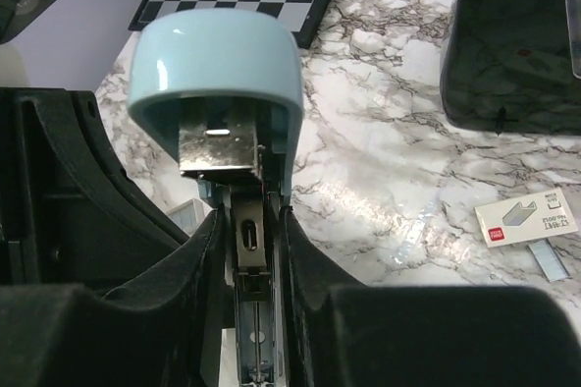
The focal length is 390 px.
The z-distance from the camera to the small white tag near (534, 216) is 10 in.
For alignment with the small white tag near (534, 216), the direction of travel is right.
